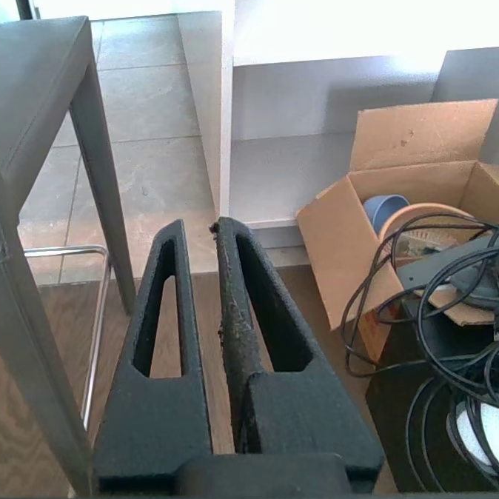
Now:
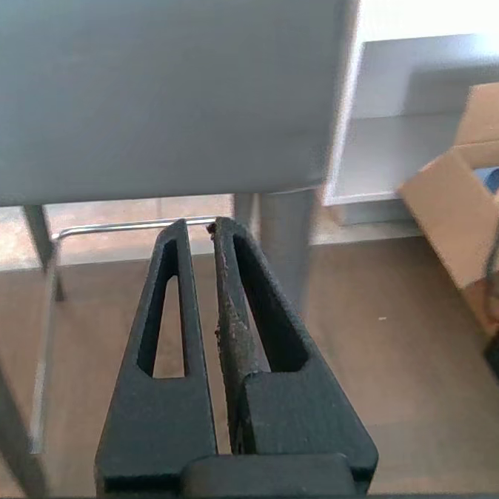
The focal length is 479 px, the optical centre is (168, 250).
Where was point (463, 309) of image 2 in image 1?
[355, 345]
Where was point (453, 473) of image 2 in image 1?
out of view
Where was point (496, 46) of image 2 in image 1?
[415, 65]
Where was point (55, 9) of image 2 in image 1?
out of view
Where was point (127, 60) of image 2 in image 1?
out of view
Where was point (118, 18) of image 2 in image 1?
out of view
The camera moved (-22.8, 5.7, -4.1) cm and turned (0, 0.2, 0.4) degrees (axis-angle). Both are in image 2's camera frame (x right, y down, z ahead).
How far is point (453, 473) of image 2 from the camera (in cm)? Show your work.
In image 1: out of view, so can't triangulate
Estimated depth ≈ 69.4 cm
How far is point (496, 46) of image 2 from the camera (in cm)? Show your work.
In image 1: (415, 65)
Lens distortion: too large to triangulate
Estimated depth ≈ 113.1 cm
